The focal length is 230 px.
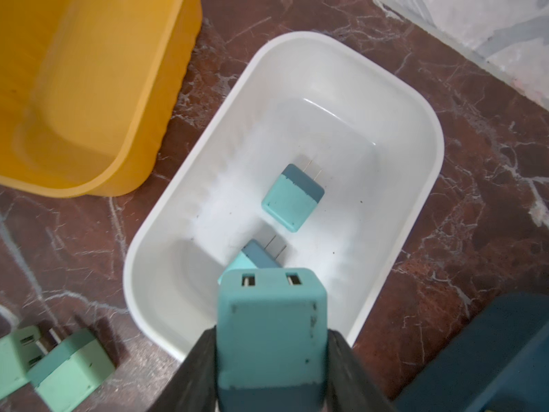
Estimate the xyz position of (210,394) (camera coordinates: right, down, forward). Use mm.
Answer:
(-21, 59, 77)

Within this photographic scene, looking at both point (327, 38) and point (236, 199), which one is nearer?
point (327, 38)

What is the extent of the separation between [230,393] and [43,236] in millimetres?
251

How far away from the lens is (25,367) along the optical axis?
182 mm

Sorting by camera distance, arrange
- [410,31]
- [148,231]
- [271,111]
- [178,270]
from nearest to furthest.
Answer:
[148,231] < [178,270] < [271,111] < [410,31]

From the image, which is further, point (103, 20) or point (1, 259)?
point (103, 20)

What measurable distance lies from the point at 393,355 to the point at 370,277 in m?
0.105

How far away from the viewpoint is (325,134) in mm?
240

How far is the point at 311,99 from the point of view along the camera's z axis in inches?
9.34

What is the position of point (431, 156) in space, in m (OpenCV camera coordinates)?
(0.120, -0.035, 0.181)

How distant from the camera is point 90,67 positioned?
23.6 cm

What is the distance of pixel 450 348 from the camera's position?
0.208 metres

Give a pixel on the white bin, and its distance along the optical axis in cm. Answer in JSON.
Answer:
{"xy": [411, 107], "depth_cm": 18.8}

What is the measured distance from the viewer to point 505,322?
18.9 cm

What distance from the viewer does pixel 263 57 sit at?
0.181m

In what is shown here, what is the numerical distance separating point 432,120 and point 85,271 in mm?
324

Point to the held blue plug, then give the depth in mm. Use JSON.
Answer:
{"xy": [268, 314], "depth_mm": 80}

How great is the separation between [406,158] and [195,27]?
0.235 metres

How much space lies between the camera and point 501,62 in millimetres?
280
